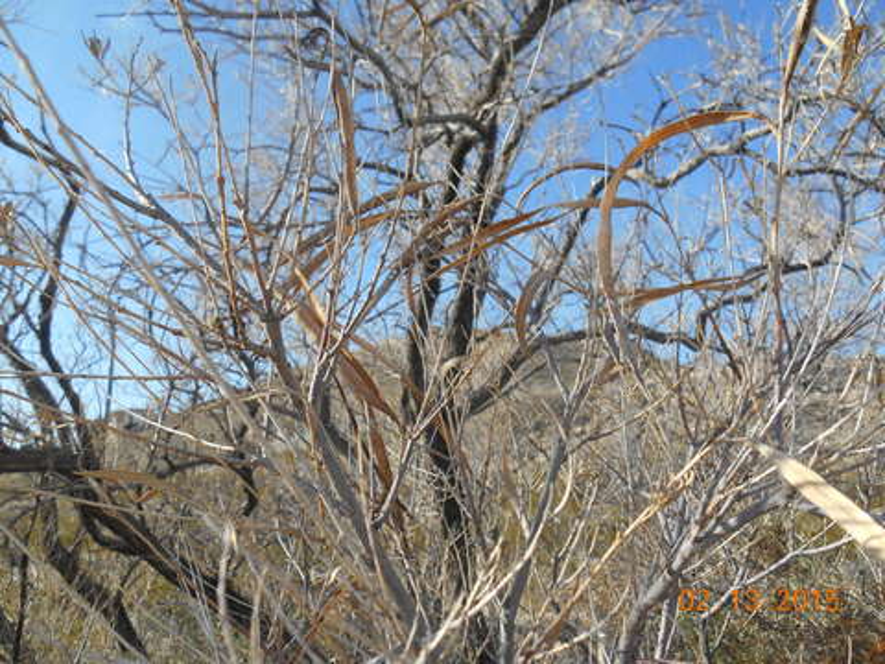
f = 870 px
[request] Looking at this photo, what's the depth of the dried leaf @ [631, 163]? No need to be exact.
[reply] 47 centimetres
